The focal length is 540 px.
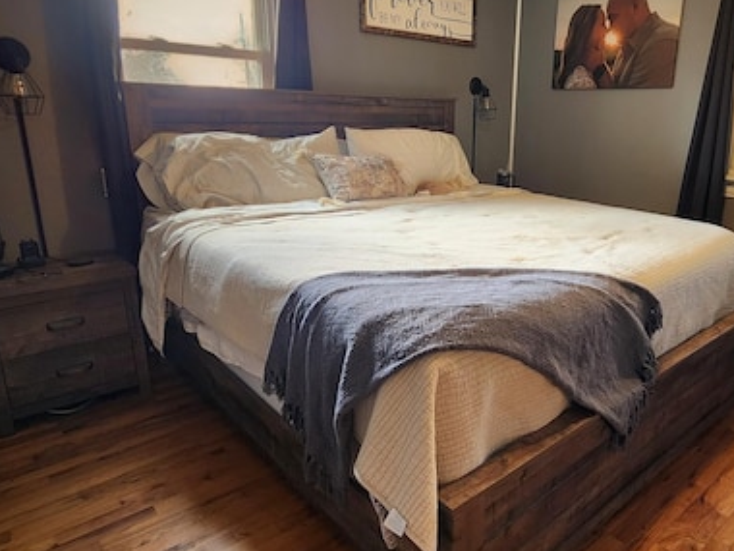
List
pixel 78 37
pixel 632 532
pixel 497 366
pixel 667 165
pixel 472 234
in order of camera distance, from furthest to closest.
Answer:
pixel 667 165 → pixel 78 37 → pixel 472 234 → pixel 632 532 → pixel 497 366

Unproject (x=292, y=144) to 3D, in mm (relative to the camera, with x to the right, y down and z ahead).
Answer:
(-369, -675, 2781)

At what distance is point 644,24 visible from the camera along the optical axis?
3.13m

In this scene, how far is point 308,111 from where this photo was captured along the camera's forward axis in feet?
9.91

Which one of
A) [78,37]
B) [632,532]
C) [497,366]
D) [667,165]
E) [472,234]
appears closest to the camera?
[497,366]

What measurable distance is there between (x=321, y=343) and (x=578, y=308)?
662 millimetres

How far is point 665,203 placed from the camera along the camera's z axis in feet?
10.7

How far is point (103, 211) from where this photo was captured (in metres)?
2.66

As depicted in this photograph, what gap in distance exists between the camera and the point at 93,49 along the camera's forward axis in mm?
2305

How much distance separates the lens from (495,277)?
1498 millimetres

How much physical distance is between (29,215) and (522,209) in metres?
2.21

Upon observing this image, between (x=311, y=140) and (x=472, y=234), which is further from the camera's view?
(x=311, y=140)

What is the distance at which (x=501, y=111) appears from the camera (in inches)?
161

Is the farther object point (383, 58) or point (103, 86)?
point (383, 58)

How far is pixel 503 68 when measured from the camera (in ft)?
13.2

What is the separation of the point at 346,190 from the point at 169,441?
1.33 metres

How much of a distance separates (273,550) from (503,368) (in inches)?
35.7

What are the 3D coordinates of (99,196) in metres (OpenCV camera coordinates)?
(-1.24, -0.37, 2.63)

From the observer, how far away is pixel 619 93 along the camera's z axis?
11.0ft

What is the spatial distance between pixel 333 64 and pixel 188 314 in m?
1.86

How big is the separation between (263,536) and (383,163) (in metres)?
1.84

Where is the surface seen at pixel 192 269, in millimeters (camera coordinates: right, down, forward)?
(-609, -23, 1967)
